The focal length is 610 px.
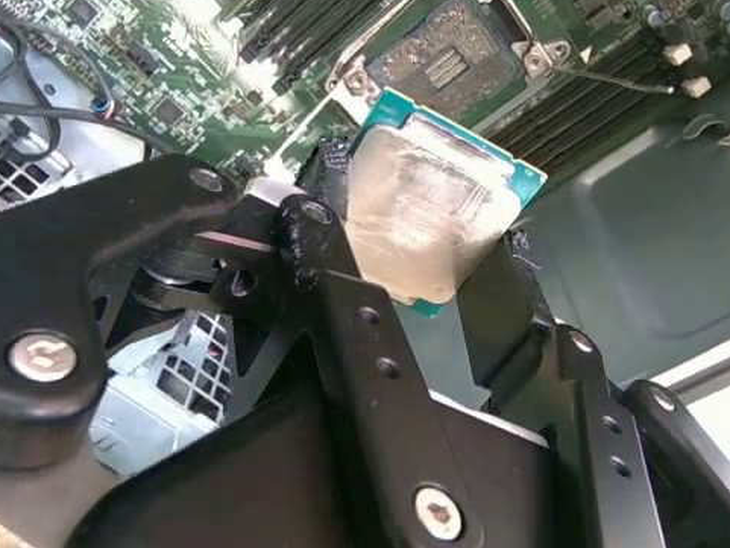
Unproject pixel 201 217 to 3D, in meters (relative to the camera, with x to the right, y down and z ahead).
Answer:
(-0.026, -0.009, 0.097)

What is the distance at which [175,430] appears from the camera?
1.076ft

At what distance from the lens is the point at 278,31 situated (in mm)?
275

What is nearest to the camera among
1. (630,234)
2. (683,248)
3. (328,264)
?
(328,264)

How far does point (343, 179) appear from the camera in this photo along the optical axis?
13.3 cm

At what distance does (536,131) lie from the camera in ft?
0.986

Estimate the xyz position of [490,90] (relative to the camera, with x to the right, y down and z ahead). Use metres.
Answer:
(0.061, -0.090, 0.290)

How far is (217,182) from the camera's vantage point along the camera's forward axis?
10.5 cm

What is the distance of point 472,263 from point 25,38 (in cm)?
24.5

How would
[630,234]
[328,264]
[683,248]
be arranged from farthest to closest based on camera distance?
[630,234]
[683,248]
[328,264]

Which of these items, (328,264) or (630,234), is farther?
(630,234)

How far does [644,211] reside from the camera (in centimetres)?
27.2

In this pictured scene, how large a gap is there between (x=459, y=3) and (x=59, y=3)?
0.604ft

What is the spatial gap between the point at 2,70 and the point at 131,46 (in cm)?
6.4

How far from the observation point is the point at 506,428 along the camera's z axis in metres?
0.091

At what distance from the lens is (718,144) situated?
0.875ft

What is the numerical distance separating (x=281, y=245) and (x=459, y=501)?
5.7 cm

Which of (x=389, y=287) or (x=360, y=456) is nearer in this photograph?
(x=360, y=456)

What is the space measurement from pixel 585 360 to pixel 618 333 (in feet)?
0.444

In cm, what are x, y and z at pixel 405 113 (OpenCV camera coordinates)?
(0.9, -3.6, 13.3)

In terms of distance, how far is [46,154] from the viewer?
30.9 cm

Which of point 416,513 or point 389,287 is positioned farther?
point 389,287

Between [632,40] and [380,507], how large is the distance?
0.279 m
